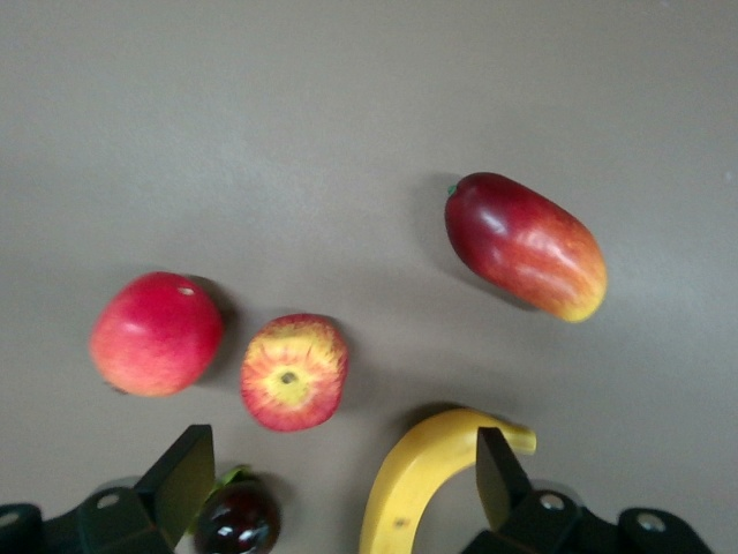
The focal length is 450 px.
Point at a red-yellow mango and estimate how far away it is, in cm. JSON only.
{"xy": [526, 245], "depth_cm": 26.8}
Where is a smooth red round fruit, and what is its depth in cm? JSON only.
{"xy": [157, 335], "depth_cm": 26.3}
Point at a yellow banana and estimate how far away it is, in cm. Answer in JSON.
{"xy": [415, 484], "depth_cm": 30.1}
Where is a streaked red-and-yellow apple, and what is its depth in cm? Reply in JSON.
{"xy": [293, 372], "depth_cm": 26.8}
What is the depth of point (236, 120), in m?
0.316
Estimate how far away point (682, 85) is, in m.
0.313
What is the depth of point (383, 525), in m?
0.303
